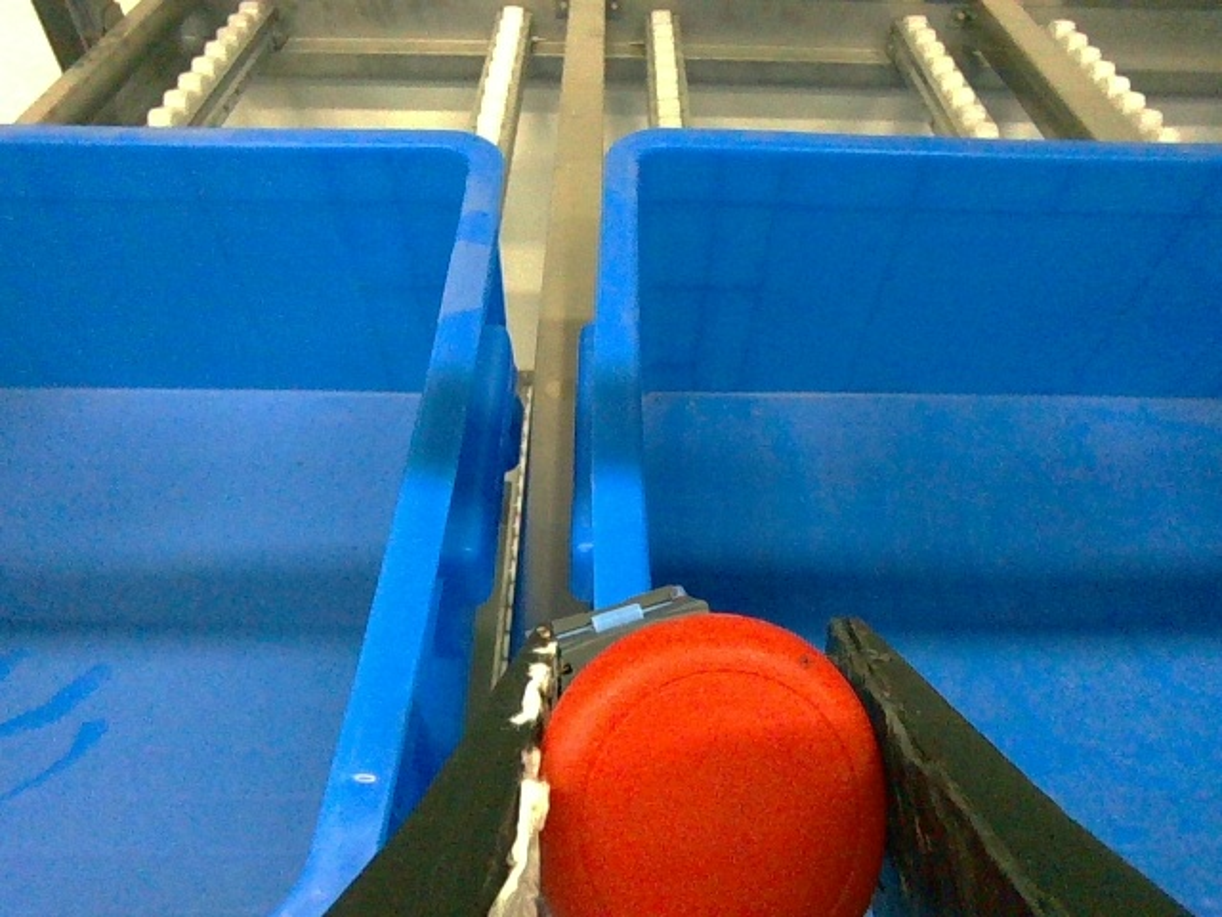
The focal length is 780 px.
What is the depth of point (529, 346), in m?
0.501
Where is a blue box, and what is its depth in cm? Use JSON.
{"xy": [917, 289], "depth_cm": 39.8}
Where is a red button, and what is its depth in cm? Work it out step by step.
Pixel: (709, 772)
Opposite edges: (541, 765), (881, 765)
Apparent span = 881 - 541 = 340 px
Actual span: about 3.6 cm
Depth = focal length * actual span / apparent span = 780 * 3.6 / 340 = 8.3 cm
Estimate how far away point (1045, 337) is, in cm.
42.9
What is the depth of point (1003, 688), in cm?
36.2
